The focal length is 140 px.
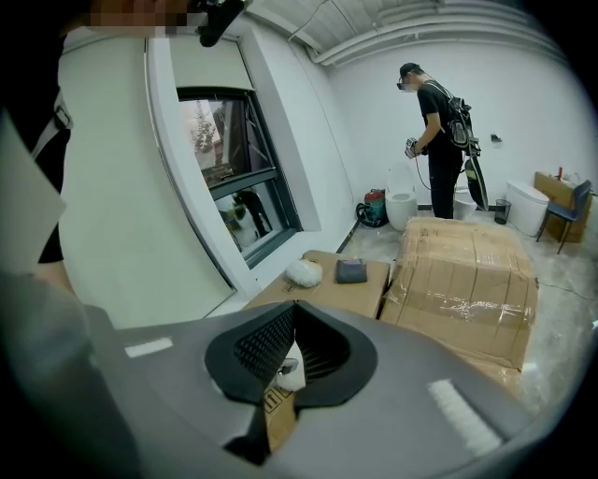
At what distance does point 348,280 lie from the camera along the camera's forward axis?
1.766 feet

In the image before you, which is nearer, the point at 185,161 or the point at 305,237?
the point at 185,161

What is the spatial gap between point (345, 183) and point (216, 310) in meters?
1.871

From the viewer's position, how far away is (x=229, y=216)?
1.103 meters

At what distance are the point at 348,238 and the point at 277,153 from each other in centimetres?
132.1

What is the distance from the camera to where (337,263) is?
641 mm

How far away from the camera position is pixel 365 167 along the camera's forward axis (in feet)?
6.689

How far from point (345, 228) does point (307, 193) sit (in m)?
0.825

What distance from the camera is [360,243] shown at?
1.735 metres

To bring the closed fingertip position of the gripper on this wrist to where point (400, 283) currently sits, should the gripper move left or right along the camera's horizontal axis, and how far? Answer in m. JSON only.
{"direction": "right", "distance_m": 0.343}

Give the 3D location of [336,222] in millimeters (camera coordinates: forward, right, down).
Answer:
(1560, 434, -169)

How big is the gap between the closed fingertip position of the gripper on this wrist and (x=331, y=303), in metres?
0.447

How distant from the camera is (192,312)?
654mm

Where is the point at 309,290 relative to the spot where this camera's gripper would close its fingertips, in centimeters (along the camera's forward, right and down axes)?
(47.1, 5.5, 17.4)

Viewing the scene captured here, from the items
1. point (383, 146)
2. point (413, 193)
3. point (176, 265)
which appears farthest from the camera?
point (383, 146)

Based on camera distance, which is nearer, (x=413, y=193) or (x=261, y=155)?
(x=261, y=155)

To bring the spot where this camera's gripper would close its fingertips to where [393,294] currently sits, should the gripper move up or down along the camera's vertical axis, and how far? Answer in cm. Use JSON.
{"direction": "down", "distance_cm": 13.8}

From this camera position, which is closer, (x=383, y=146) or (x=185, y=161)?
(x=185, y=161)

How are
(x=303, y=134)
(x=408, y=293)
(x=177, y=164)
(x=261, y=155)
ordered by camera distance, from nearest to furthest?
1. (x=408, y=293)
2. (x=177, y=164)
3. (x=303, y=134)
4. (x=261, y=155)

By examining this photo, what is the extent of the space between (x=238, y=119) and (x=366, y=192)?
211.9cm

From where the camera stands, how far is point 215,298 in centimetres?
76.5

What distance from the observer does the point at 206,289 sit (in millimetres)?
729

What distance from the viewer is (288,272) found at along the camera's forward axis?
2.183ft

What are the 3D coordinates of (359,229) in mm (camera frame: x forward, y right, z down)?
(2017, 910, -111)

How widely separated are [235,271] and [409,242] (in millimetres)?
807

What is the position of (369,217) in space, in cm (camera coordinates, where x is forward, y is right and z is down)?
(208.0, 112.0, -30.9)

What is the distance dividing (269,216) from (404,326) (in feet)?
4.530
